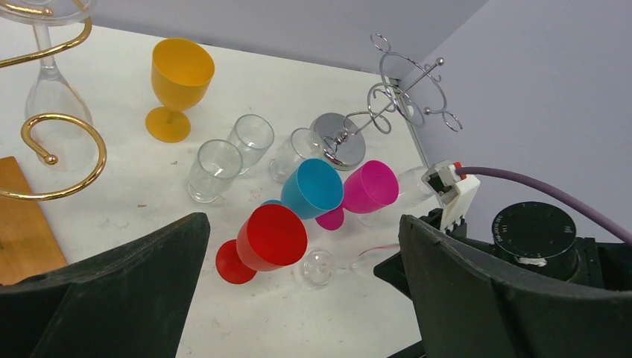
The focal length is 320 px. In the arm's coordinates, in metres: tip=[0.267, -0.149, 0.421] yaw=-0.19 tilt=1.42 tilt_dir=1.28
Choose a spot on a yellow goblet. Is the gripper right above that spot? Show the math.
Yellow goblet: pixel (182, 65)
Going straight down, the gripper lands at: (166, 313)
Offset right in the image ≈ -0.069 m, ignoring height (the point only appears right of the landing spot because of the viewpoint)
Offset up in the image ≈ 0.326 m
Image right, in the arm's axes = (cos(yaw), sin(yaw)) = (cos(-0.19), sin(-0.19)) = (0.982, -0.189)
Image up, in the arm's axes = (-sin(yaw), cos(yaw)) = (0.189, 0.982)
Move = offset right · image right + offset up · image up = -0.069 · (0.982, -0.189) + 0.326 · (0.189, 0.982) = (-0.006, 0.333) m
Target = tip + move = (0.267, -0.149) + (-0.006, 0.333) = (0.261, 0.184) m
Distance to move = √((-0.006)² + 0.333²) = 0.333 m
Lined up (within 0.02 m)? 0.333 ≥ 0.02, so no
